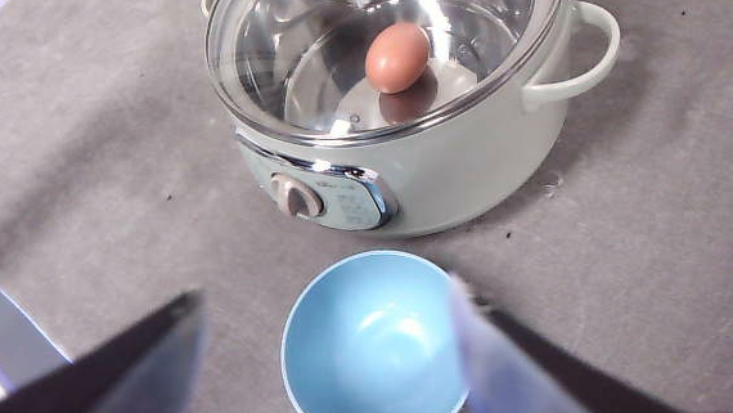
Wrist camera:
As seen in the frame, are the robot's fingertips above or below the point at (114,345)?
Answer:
above
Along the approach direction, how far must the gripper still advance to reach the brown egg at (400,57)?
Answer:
approximately 0.309 m
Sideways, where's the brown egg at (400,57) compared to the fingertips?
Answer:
right 0.050 m
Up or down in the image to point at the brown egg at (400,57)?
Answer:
up
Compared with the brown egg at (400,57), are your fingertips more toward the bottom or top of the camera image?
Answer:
bottom
